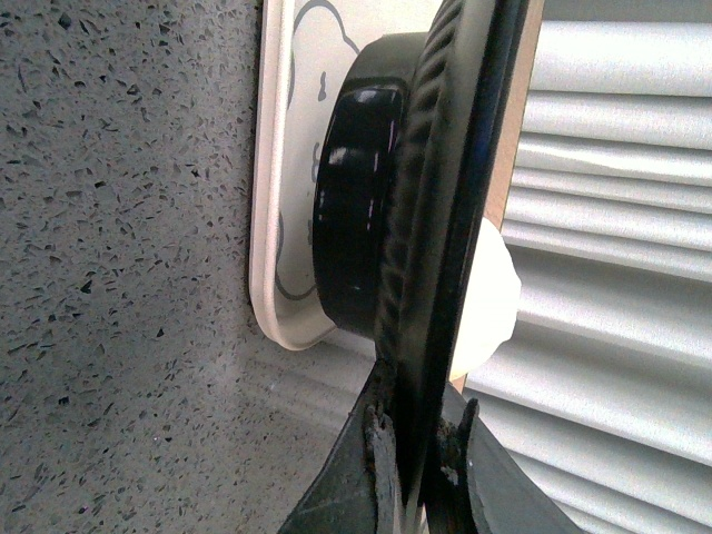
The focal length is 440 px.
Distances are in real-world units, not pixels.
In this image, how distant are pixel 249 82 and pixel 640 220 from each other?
0.38 m

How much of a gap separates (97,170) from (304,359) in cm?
13.6

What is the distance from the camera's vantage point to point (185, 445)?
0.465ft

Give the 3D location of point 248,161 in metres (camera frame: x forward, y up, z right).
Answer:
(0.140, 0.035, -0.034)

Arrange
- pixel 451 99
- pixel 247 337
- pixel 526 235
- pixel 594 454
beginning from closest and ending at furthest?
pixel 451 99, pixel 247 337, pixel 526 235, pixel 594 454

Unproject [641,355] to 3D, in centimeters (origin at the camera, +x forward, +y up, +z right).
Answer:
(43.0, -8.1, 27.9)

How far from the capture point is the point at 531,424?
1.687ft

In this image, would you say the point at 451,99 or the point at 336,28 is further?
the point at 336,28

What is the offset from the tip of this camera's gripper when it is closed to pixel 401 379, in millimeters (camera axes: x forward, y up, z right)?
(-21, 3, 0)

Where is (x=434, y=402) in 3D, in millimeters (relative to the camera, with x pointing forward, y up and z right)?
(72, -21, 13)

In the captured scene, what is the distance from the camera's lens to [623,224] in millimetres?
389

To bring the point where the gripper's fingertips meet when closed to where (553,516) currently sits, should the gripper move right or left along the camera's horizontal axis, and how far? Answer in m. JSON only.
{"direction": "right", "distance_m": 0.019}

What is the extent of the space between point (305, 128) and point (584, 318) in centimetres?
38.3

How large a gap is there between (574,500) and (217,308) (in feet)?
1.69

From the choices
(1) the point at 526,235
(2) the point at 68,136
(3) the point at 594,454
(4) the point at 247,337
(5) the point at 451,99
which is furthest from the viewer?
(3) the point at 594,454

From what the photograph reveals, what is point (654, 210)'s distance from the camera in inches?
14.92

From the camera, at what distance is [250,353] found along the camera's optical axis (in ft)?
0.54

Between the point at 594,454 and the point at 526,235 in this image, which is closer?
the point at 526,235

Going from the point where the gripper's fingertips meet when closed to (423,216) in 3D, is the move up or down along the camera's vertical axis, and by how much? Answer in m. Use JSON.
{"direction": "up", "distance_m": 0.031}

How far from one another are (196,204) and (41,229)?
0.138 feet

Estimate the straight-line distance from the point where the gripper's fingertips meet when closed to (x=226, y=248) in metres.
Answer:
0.07

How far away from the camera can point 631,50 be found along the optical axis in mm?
347

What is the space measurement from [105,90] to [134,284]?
0.04 m

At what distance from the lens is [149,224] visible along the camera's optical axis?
0.11 m

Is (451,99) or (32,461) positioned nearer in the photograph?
(451,99)

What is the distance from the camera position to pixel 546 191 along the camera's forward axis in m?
0.42

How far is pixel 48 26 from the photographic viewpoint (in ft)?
0.27
